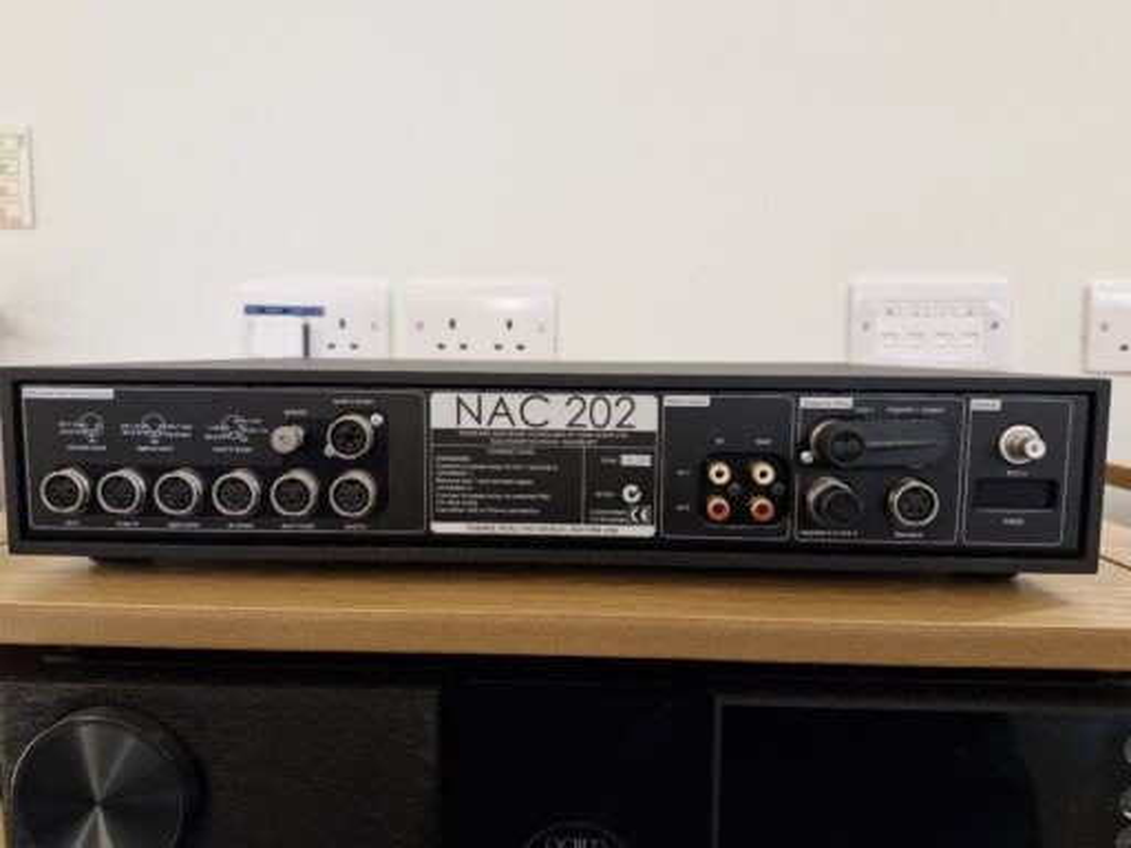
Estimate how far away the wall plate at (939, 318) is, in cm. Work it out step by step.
Endpoints: (848, 322), (1010, 322)
Physical span ≈ 15.5 cm
Apparent span = 1010 − 848 = 162 px
Focal length ≈ 750 px
Depth = focal length × physical span ÷ apparent span = 750 × 15.5 ÷ 162 = 71.8 cm
